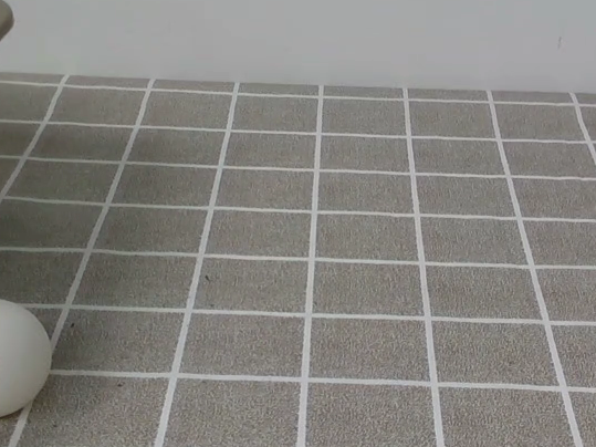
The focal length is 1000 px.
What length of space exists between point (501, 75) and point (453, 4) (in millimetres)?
50

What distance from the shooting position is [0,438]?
34.5 cm

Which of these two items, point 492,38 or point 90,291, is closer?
point 90,291

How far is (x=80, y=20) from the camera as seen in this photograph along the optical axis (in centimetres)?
56.5

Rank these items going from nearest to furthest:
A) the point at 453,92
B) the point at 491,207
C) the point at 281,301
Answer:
the point at 281,301 < the point at 491,207 < the point at 453,92

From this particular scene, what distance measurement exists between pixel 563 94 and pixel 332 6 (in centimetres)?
13.6

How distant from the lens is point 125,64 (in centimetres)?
57.8

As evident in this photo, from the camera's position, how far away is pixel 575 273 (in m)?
0.413

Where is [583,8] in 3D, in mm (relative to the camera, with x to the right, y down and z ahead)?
(156, -118, 551)

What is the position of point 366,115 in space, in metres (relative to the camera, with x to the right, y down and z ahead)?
(0.037, -0.057, 0.536)

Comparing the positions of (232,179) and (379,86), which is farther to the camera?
(379,86)

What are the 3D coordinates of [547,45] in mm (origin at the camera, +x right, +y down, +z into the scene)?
(140, -99, 563)

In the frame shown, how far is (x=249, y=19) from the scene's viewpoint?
1.838ft

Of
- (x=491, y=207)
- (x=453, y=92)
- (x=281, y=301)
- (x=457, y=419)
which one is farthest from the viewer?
(x=453, y=92)

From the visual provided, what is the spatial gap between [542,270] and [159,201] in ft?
0.582

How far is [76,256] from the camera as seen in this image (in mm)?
434

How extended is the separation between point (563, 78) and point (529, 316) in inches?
8.80

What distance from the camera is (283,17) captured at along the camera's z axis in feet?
1.834

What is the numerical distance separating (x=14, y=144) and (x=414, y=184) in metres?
0.204

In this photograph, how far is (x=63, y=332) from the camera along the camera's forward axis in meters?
0.391

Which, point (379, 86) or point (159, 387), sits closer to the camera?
point (159, 387)

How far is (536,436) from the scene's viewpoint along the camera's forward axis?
1.107 feet

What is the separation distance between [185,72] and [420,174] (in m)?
0.166
